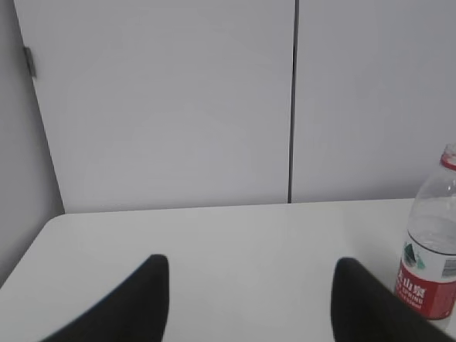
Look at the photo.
Question: Please estimate the fingertips' distance from the bottle. Use a full sentence.
Answer: The bottle is located 30 centimetres from the end effector's fingertips.

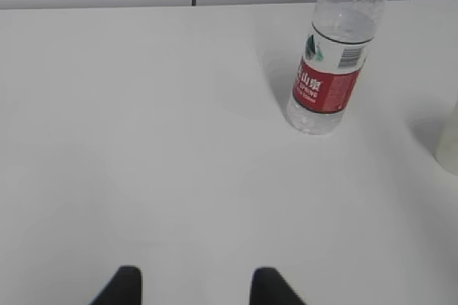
Question: Please estimate the fingertips' distance from the bottle. Use a full sentence.
Answer: The bottle is located 37 centimetres from the end effector's fingertips.

